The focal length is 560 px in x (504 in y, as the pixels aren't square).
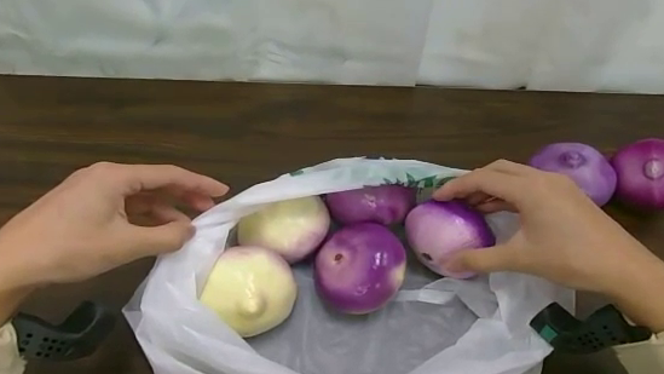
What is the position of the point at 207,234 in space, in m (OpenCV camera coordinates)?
(-0.090, 0.039, 0.407)

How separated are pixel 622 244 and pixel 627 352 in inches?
3.15

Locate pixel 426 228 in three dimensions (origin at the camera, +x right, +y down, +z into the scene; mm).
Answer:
(74, 36, 439)

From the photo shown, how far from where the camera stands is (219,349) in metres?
0.349

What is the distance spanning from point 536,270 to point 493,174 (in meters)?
0.083

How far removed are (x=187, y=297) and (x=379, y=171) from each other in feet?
0.578

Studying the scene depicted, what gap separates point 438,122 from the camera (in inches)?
23.70

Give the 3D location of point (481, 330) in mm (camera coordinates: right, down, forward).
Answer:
(110, 117, 405)

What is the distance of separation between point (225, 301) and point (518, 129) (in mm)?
375

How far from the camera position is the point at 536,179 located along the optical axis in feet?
1.287

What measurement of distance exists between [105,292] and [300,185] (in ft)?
0.630

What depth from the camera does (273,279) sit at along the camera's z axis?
410 mm

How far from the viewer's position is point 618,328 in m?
0.363

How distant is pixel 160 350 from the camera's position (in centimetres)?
36.6

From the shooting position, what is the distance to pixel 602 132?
593 millimetres

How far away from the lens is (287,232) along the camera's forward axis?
0.447 m

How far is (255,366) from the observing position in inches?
13.66

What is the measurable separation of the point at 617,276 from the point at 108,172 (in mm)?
327
